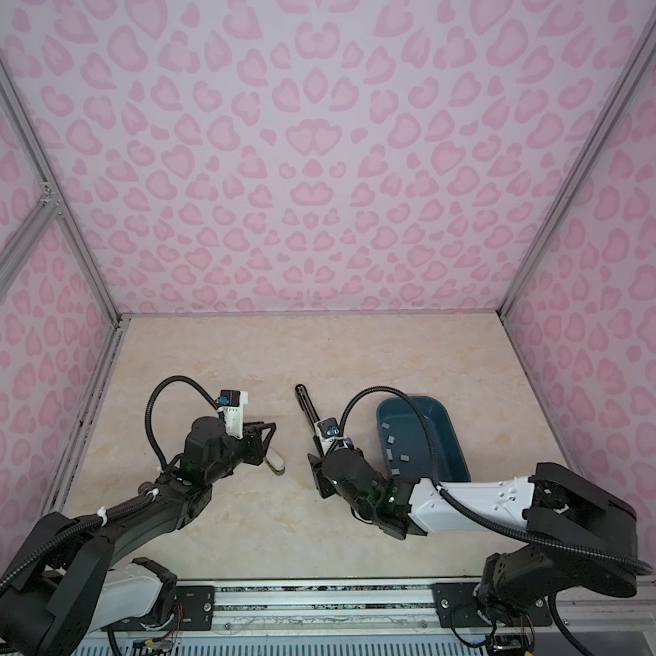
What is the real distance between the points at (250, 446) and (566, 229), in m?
0.921
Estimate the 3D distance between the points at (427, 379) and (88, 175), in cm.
96.8
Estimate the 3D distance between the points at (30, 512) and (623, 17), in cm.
150.4
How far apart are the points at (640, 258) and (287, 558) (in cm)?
91.2
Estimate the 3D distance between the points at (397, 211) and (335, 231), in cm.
15.9
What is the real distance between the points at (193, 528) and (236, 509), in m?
0.094
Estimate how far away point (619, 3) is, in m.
0.715
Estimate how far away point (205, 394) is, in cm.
75.0
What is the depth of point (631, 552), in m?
0.438
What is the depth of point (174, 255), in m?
1.109
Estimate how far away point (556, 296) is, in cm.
104.8
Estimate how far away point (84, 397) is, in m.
1.109
